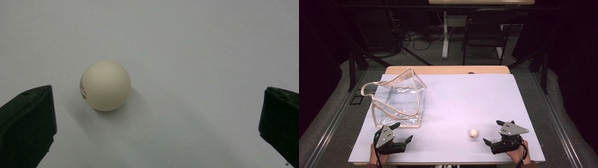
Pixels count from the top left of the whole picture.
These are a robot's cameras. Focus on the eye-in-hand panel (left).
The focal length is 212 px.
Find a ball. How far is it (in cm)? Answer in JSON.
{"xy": [106, 84], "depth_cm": 15.2}
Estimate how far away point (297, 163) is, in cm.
7.4
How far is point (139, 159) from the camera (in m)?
0.15
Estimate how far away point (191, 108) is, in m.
0.19
